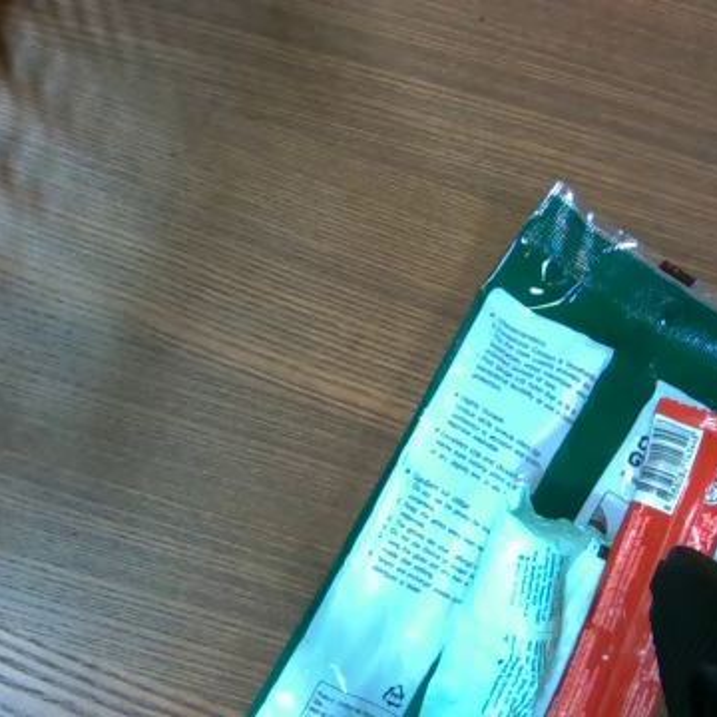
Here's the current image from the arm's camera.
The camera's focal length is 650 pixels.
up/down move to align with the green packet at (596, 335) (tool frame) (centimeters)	down: 2.6
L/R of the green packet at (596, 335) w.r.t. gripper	right
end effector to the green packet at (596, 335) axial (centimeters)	15.4
